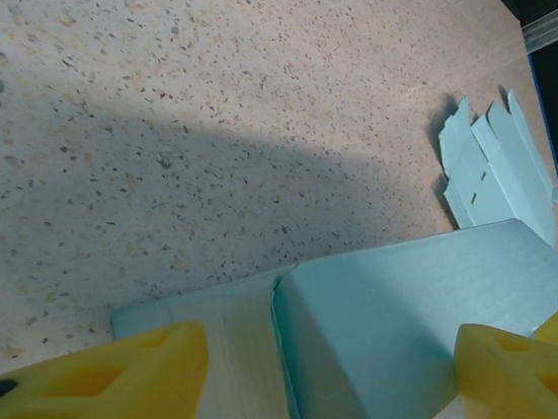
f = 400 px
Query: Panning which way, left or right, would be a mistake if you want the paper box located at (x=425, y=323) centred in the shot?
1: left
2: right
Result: 1
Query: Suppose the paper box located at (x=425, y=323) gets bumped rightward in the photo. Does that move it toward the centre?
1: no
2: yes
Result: 1
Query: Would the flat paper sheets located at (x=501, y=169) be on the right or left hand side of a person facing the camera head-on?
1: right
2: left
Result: 2
